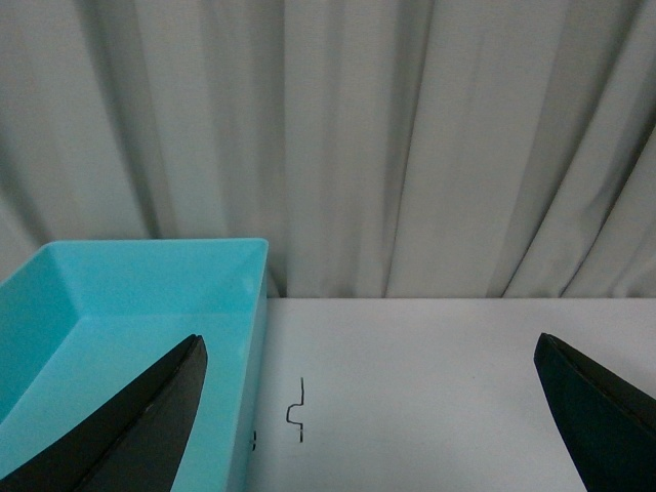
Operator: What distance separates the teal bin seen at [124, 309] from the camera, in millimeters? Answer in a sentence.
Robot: The estimated depth of the teal bin seen at [124, 309] from the camera is 483 mm.
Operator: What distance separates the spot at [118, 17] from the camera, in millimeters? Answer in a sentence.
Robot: The estimated depth of the spot at [118, 17] from the camera is 350 mm.
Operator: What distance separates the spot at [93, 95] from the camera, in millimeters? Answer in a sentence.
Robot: The estimated depth of the spot at [93, 95] from the camera is 364 mm.
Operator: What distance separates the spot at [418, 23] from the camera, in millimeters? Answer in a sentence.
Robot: The estimated depth of the spot at [418, 23] from the camera is 362 mm.
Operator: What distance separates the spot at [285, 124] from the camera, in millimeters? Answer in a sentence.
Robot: The estimated depth of the spot at [285, 124] from the camera is 388 mm.
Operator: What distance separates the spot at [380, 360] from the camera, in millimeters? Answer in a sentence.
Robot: The estimated depth of the spot at [380, 360] from the camera is 441 mm.
